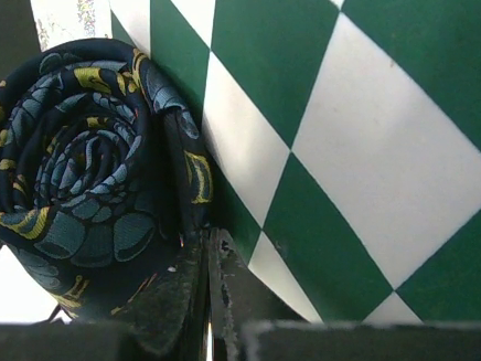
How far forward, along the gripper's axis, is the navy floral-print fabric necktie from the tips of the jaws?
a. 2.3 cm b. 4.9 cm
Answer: a.
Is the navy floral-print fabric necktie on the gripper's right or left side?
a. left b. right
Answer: a.
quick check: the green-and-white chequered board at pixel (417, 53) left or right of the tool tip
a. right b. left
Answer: a.
